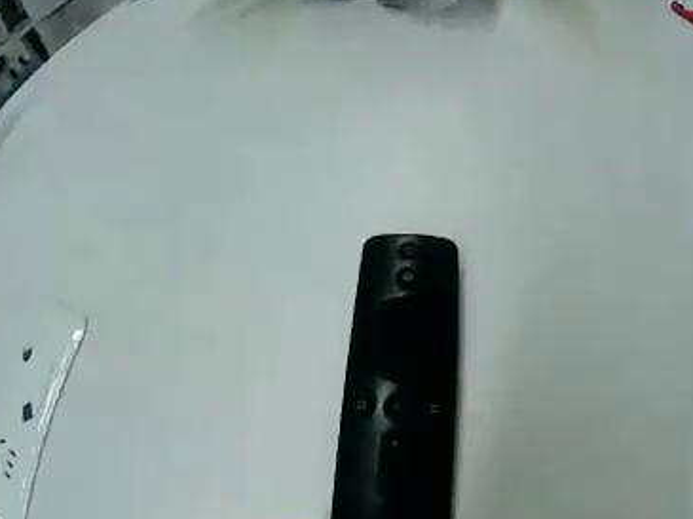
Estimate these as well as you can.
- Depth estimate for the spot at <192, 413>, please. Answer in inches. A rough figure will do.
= 6
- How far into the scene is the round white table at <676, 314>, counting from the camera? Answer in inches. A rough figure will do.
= 5
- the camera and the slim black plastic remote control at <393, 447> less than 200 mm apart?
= Yep.
